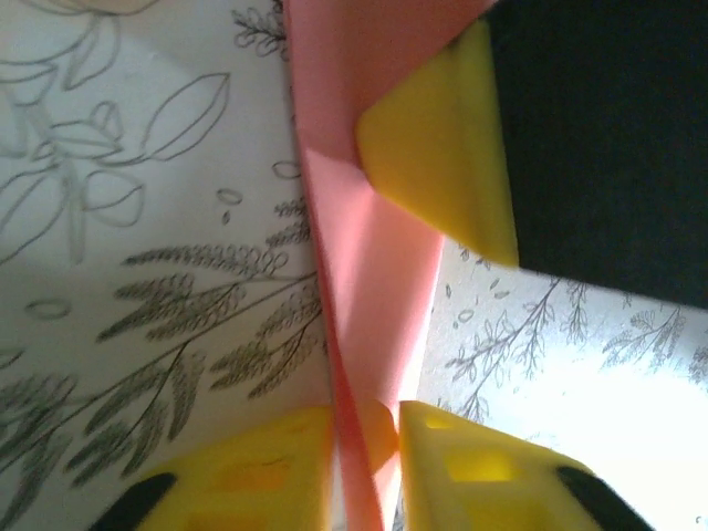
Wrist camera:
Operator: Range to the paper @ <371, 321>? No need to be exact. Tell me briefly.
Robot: Estimated at 98 millimetres.
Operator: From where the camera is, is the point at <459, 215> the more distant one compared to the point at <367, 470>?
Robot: No.
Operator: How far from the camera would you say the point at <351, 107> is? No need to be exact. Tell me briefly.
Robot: The camera is 89 millimetres from the point at <351, 107>.
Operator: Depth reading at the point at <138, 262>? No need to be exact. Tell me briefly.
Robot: Close to 75 millimetres.
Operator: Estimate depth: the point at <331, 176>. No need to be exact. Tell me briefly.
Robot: It's 89 millimetres away.
